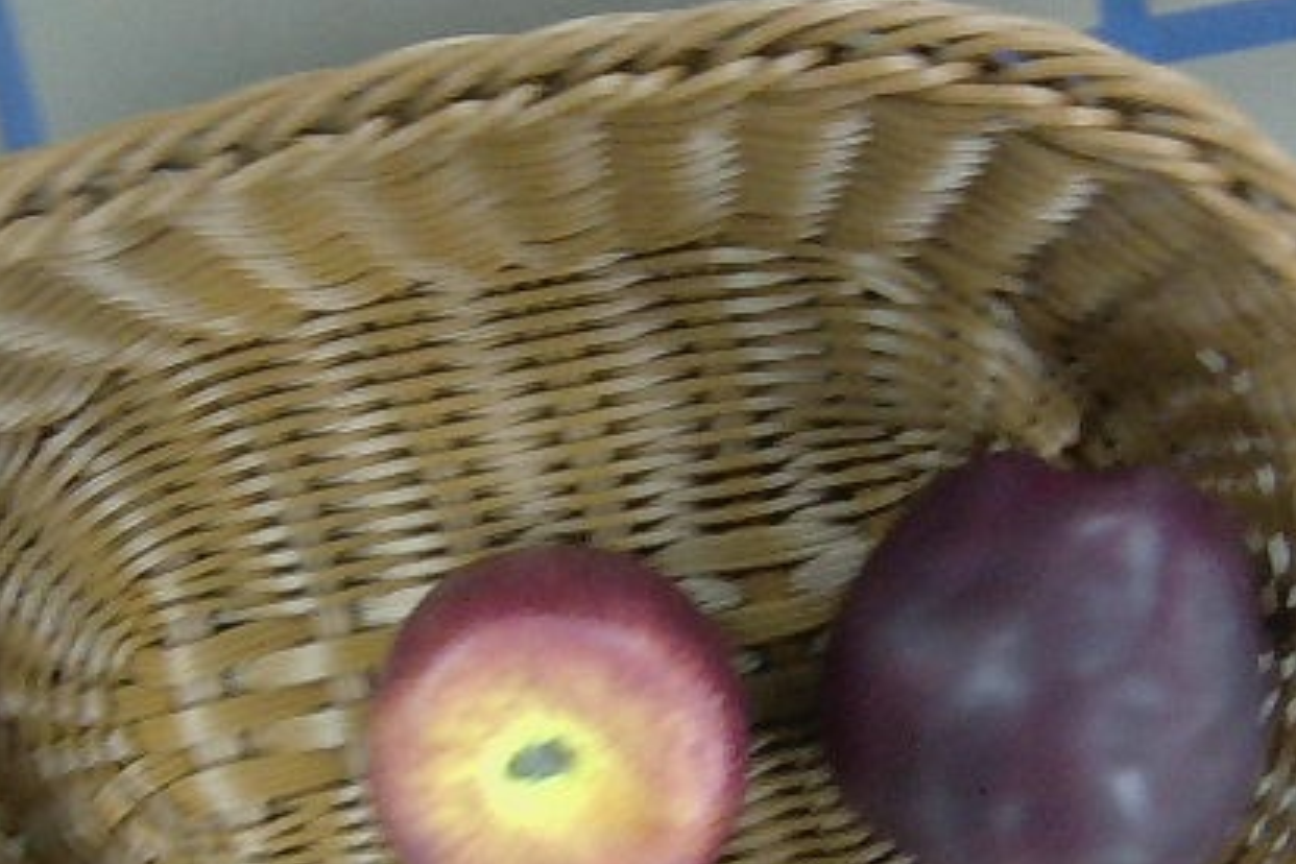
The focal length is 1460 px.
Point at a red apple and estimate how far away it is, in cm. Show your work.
Pixel: (558, 727)
Edges: (370, 741), (746, 741)
Size in the image = 746 - 370 = 376 px
Physical size ≈ 6.7 cm
Distance = focal length × physical size / size in the image = 1460 × 6.7 / 376 = 26.0 cm
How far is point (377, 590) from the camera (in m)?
0.32
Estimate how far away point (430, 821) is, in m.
0.26
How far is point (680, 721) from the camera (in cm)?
25.4
